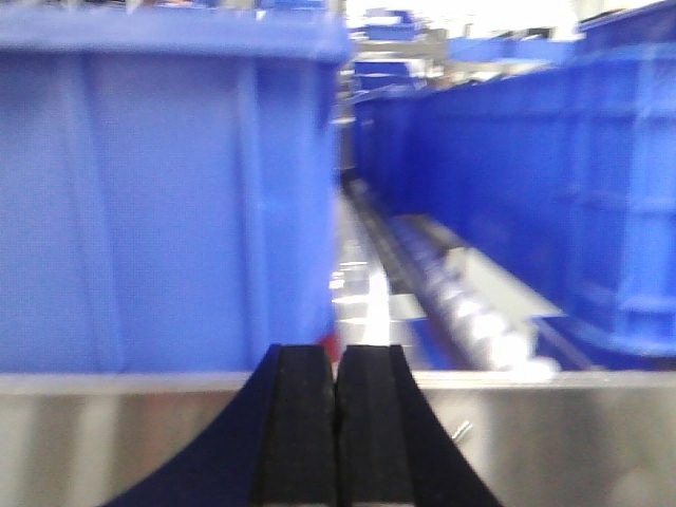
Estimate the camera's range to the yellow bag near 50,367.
I can't find the yellow bag in this picture.
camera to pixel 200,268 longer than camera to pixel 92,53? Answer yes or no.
yes
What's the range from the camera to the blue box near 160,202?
214 mm
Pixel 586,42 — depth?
1002 mm
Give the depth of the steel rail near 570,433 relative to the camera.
221 mm
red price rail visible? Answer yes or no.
no
